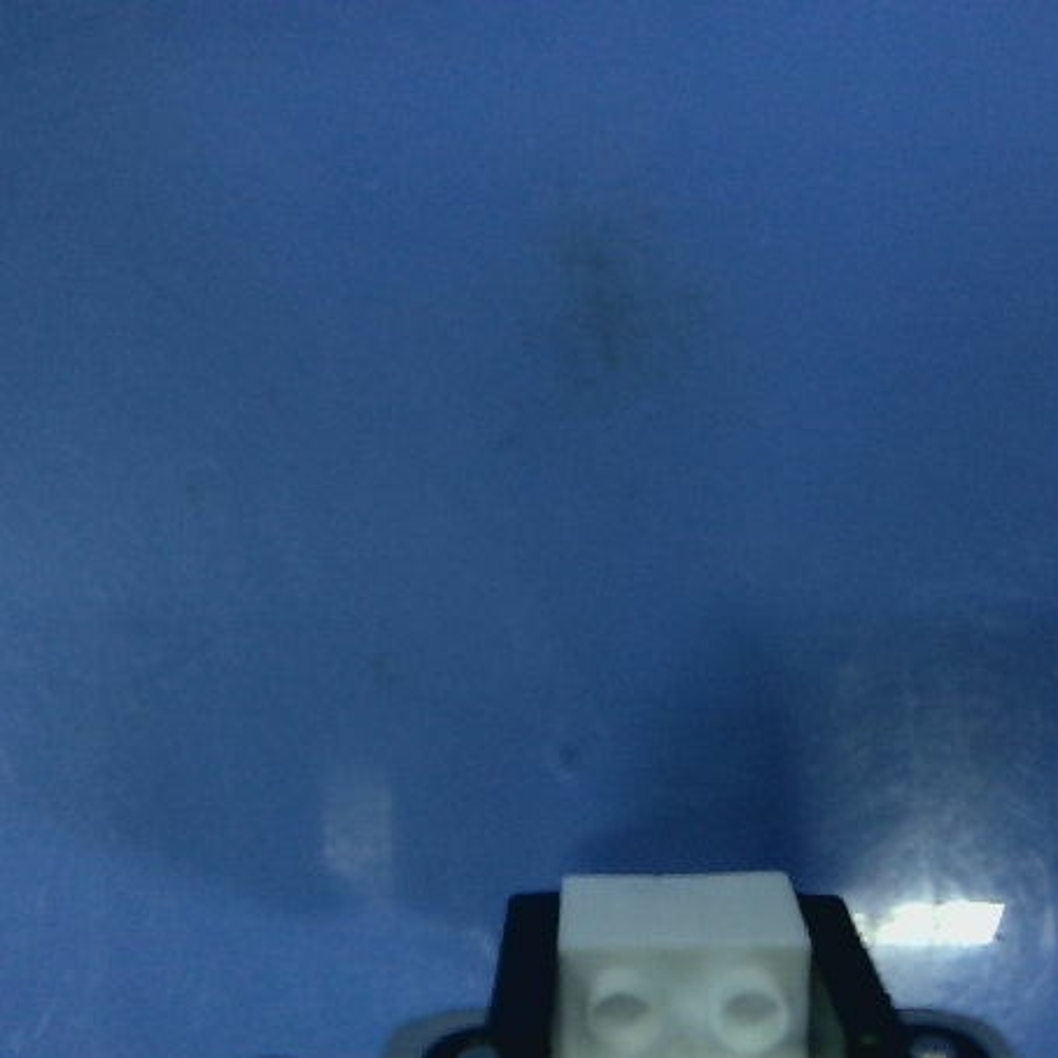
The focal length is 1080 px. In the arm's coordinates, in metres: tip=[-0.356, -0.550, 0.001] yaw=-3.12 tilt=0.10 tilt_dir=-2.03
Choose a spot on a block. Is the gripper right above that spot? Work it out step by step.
Block: at (681, 1000)
Spot straight below the gripper: (686, 951)
Gap right in the picture ≈ -0.003 m
Gap up in the picture ≈ 0.003 m
Picture right, in the arm's axes = (cos(yaw), sin(yaw)) = (cos(-3.12), sin(-3.12)) = (-1.000, -0.022)
Picture up, in the arm's axes = (-sin(yaw), cos(yaw)) = (0.022, -1.000)
Move = gap right × picture right + gap up × picture up = -0.003 × (-1.000, -0.022) + 0.003 × (0.022, -1.000) = (0.003, -0.003) m
New position = tip + move = (-0.356, -0.550) + (0.003, -0.003) = (-0.353, -0.553) m
Distance to move = √(0.003² + (-0.003)²) = 0.004 m
Lined up (within 0.02 m)? 0.004 < 0.02, so yes
